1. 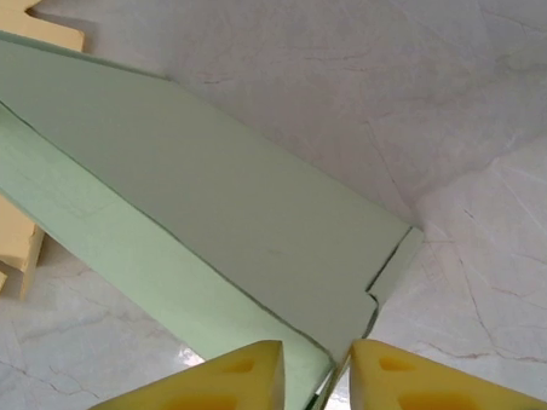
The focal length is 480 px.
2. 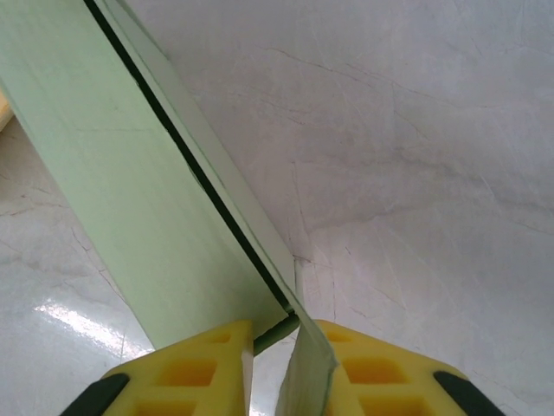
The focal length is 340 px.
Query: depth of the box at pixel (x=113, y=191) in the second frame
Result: 9.9 cm
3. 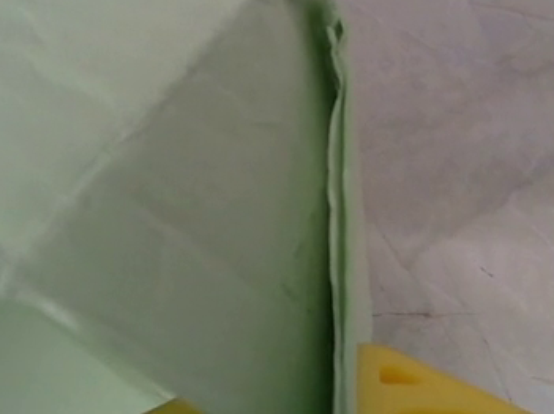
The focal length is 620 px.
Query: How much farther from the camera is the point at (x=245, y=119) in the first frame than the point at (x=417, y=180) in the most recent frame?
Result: 3.1 cm
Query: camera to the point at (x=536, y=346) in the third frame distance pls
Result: 18.2 cm
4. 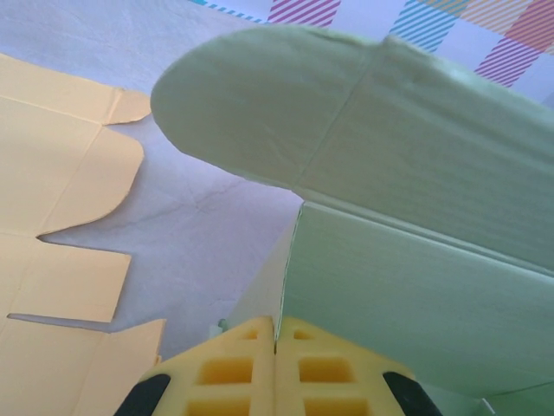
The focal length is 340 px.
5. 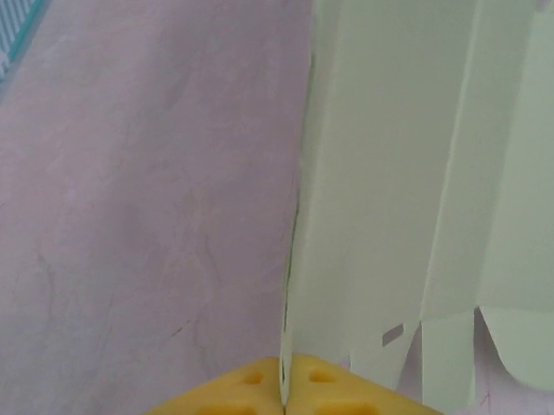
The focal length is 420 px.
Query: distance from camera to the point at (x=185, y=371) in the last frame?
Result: 27.0 cm
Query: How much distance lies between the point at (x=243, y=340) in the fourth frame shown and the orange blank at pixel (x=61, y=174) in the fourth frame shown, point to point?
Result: 18.4 cm
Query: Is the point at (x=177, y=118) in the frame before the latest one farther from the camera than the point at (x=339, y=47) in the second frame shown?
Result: no
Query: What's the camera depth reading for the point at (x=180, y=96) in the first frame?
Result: 21.7 cm
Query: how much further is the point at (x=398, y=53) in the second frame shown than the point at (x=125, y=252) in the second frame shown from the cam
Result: 10.4 cm
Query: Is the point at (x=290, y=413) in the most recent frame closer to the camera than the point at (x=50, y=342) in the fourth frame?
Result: yes
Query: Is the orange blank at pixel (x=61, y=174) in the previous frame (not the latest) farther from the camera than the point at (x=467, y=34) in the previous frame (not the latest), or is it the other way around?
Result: the point at (x=467, y=34) in the previous frame (not the latest)
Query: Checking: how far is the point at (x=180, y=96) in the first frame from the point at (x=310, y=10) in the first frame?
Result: 7.2 cm
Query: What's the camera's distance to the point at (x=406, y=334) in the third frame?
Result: 20.0 cm
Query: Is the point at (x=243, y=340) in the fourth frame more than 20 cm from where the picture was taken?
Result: no
